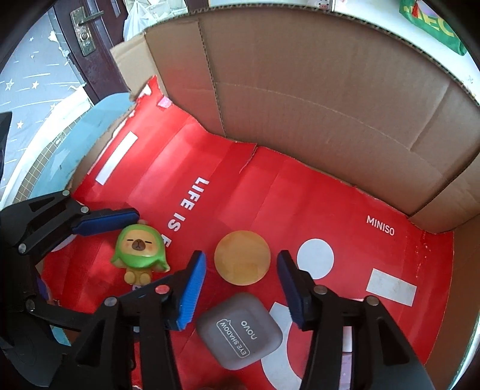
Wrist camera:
The breadth of the orange round disc is about 3.7 cm.
